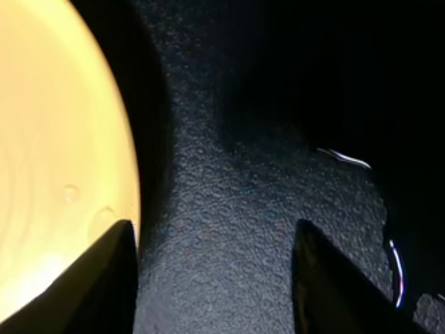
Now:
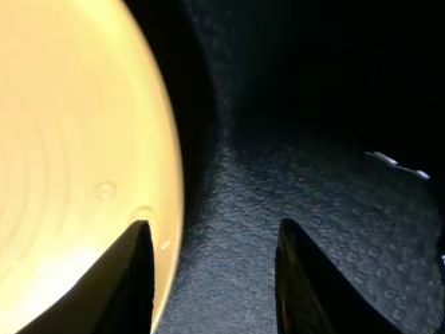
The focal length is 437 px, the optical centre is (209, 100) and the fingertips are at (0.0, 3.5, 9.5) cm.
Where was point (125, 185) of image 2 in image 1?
[87, 188]
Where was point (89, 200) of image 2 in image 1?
[53, 204]
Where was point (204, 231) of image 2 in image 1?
[166, 230]
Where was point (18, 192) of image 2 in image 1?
out of view
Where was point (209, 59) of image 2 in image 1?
[164, 62]
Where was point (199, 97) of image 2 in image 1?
[156, 100]
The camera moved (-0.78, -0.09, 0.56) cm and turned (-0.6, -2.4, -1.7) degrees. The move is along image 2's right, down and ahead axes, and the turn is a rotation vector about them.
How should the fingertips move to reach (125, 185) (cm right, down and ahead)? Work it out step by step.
Match in image 1: (87, 188)
Lens distortion: small
Without the rotation = (87, 188) rotated by (0.6, 2.4, 1.7) degrees = (104, 179)
Parallax in x = 104 − 125 = -21 px
Pixels from centre = 104 − 209 = -105 px
Depth = (focal length × move right − pixels from centre × move ahead) ÷ parallax = (437 × (-0.78) − (-105) × 0.56) ÷ (-21) = (-340.86 − (-58.8)) ÷ (-21) = -282.06 ÷ (-21) = 13.4 cm
Right of the camera = (x − centre x) × depth ÷ focal length = (125 − 209) × 13.4 ÷ 437 = -2.6 cm
Down from the camera = (y − centre y) × depth ÷ focal length = (185 − 100) × 13.4 ÷ 437 = 2.6 cm
Offset = (right, down, depth) − fingertips = (-2.6, 2.6, 13.4) − (0.0, 3.5, 9.5) = (-2.6, -0.9, 3.9) cm
Would the fingertips close on that exact spot? no
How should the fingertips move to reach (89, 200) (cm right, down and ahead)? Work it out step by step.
Match in image 1: (53, 204)
Lens distortion: small
Without the rotation = (53, 204) rotated by (0.6, 2.4, 1.7) degrees = (71, 193)
Parallax in x = 71 − 89 = -18 px
Pixels from centre = 71 − 209 = -138 px
Depth = (focal length × move right − pixels from centre × move ahead) ÷ parallax = (437 × (-0.78) − (-138) × 0.56) ÷ (-18) = (-340.86 − (-77.28)) ÷ (-18) = -263.58 ÷ (-18) = 14.6 cm
Right of the camera = (x − centre x) × depth ÷ focal length = (89 − 209) × 14.6 ÷ 437 = -4.0 cm
Down from the camera = (y − centre y) × depth ÷ focal length = (200 − 100) × 14.6 ÷ 437 = 3.3 cm
Offset = (right, down, depth) − fingertips = (-4.0, 3.3, 14.6) − (0.0, 3.5, 9.5) = (-4.0, -0.2, 5.1) cm
Would the fingertips close on that exact spot? no
